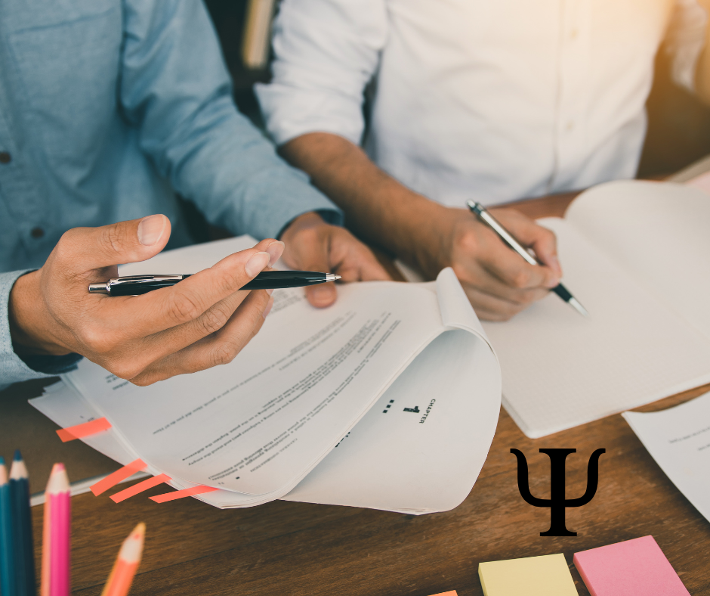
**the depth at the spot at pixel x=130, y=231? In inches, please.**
11.7 inches

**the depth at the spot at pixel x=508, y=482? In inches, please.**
13.8 inches

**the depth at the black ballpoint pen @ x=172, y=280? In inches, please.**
13.1 inches

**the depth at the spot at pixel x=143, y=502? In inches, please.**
13.3 inches

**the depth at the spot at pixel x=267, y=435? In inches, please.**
13.0 inches

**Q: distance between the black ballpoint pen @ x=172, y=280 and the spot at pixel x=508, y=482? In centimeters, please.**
22.2 centimeters

